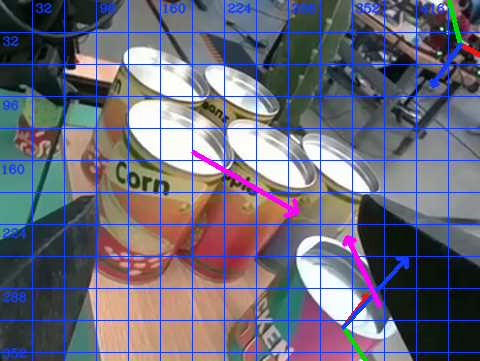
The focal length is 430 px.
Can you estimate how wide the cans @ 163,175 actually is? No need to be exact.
I'd put it at 6 centimetres.
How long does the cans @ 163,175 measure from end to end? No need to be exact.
Probably 12 centimetres.
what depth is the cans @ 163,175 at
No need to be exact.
23 centimetres from the camera.
